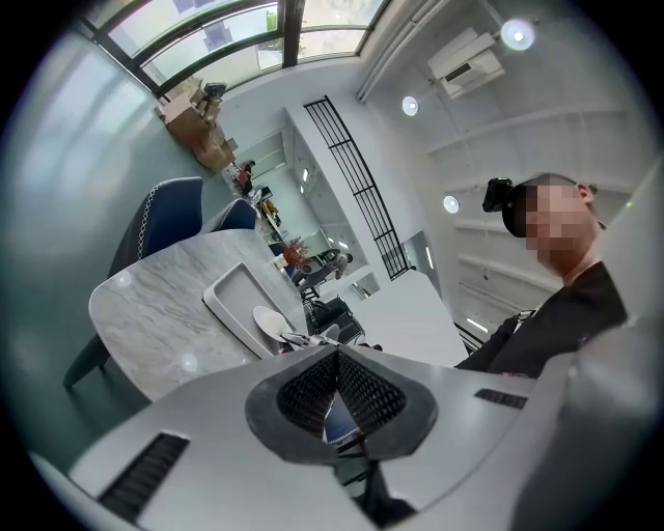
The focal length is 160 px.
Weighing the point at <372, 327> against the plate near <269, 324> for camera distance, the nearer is the plate near <269, 324>.
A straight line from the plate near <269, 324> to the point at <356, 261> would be 4.96 meters long.
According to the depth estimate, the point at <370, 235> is 4.56 meters from the camera.
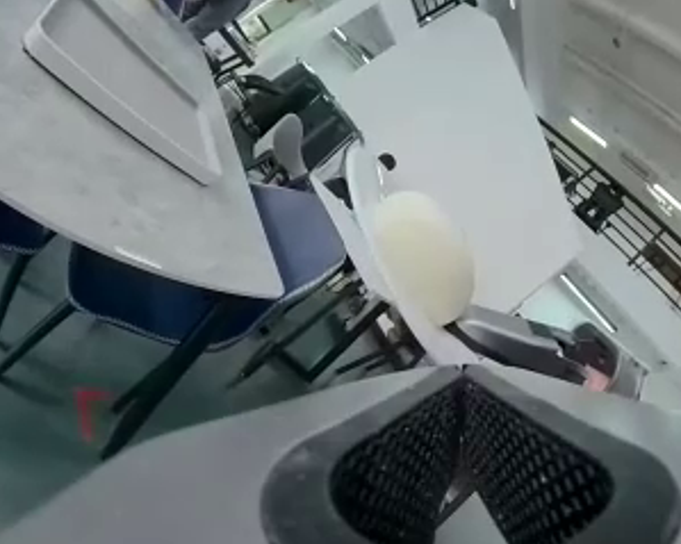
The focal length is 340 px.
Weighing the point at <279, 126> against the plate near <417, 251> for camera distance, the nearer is the plate near <417, 251>.
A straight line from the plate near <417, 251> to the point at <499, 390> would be 0.12 meters long.
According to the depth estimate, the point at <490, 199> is 2.89 meters from the camera.
